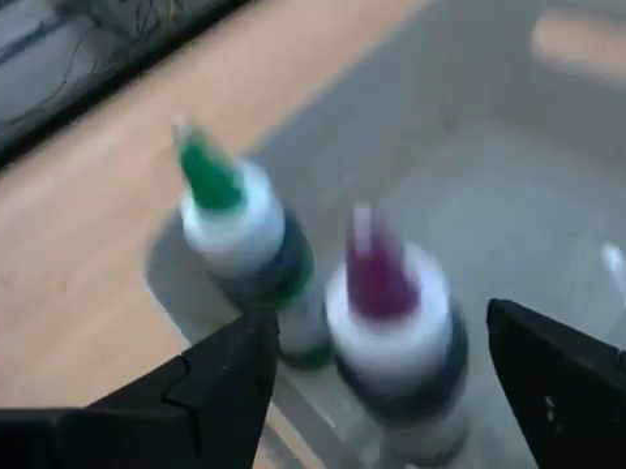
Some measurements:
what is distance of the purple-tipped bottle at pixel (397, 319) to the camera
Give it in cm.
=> 8.8 centimeters
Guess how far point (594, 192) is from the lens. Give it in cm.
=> 19.8 centimeters
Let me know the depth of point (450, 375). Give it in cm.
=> 10.3 centimeters
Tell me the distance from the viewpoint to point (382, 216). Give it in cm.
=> 22.2 centimeters
